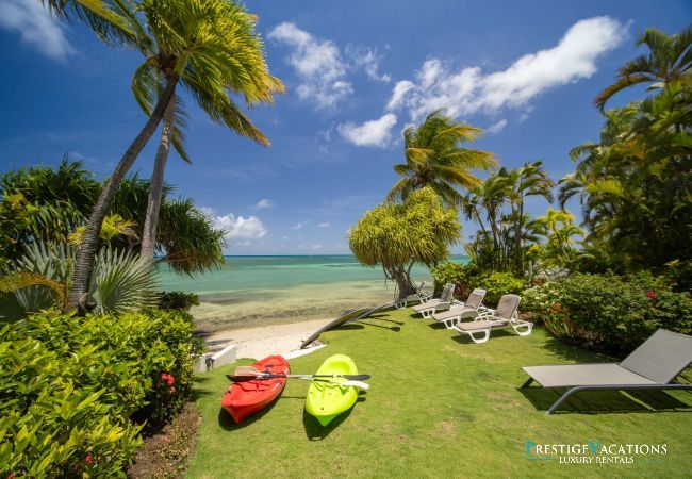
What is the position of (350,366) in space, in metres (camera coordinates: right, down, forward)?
(0.09, 2.51, 5.07)

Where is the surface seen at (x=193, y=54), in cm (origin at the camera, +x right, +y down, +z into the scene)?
(-325, -393, 547)

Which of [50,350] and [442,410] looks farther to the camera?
[442,410]

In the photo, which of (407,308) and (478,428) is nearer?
(478,428)

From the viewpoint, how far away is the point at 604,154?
9.62 metres

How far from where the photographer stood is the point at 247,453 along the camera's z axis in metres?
3.49

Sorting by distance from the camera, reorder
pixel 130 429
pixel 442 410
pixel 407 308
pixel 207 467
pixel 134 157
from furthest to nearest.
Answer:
pixel 407 308
pixel 134 157
pixel 442 410
pixel 207 467
pixel 130 429

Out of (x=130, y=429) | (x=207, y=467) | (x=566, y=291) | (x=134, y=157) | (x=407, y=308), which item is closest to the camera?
(x=130, y=429)

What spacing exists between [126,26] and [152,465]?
8880 millimetres

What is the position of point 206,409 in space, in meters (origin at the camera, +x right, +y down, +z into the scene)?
(-2.51, 3.05, 4.61)

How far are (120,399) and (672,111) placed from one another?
12.8 metres

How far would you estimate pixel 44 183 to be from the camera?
7.18 metres

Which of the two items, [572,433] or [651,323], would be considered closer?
[572,433]

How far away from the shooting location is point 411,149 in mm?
15055

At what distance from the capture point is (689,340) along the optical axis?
399cm

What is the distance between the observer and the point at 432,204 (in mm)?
13828

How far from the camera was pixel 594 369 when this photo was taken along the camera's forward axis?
4.27 meters

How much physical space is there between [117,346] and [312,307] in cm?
1598

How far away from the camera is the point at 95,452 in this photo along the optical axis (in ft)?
6.16

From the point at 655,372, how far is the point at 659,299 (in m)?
2.15

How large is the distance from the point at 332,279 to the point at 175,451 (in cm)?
3575

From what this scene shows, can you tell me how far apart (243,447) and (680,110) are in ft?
38.3

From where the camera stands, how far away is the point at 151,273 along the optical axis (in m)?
5.81
